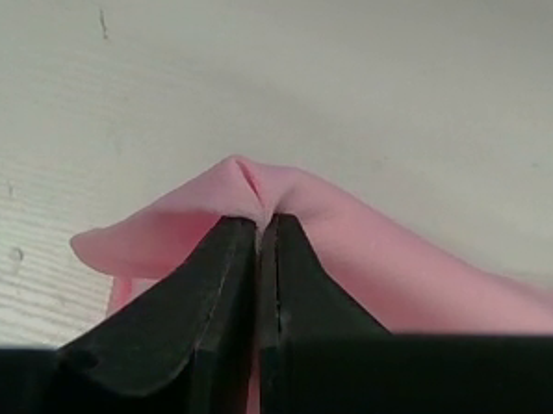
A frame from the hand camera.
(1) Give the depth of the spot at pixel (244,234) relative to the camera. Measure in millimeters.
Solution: 126 millimeters from the camera.
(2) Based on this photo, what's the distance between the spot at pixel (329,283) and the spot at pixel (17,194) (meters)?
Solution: Straight line: 0.224 meters.
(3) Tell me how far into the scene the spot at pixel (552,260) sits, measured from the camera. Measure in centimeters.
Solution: The spot at pixel (552,260) sits about 35.9 centimeters away.
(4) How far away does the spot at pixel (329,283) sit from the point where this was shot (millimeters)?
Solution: It's roughly 104 millimeters from the lens.
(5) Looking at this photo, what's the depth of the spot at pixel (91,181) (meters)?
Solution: That's 0.308 meters.
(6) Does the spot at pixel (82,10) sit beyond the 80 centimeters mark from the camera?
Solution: no
